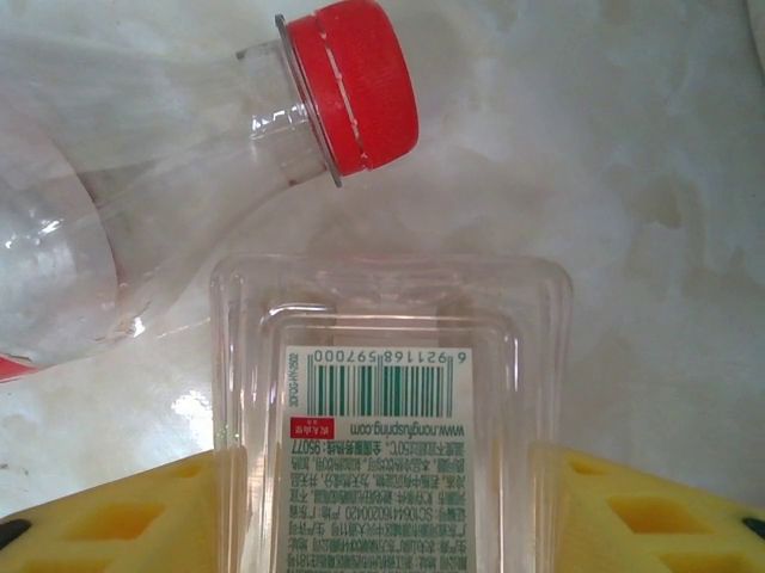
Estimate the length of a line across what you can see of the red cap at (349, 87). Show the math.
Actual span ~ 1.7 cm
Opposite edges: (314, 100), (405, 68)
Span in pixels = sqrt((405 - 314)**2 + (100 - 68)**2) = 96 px
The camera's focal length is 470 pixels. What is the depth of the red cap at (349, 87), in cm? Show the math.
Distance = focal length * actual span / span in pixels = 470 * 1.7 / 96 = 8.3 cm
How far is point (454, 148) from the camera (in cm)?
12.2
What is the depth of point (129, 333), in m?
0.123
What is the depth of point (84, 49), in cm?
12.1
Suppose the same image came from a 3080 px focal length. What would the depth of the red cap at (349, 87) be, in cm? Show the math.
Distance = focal length * actual span / span in pixels = 3080 * 1.7 / 96 = 54.5 cm
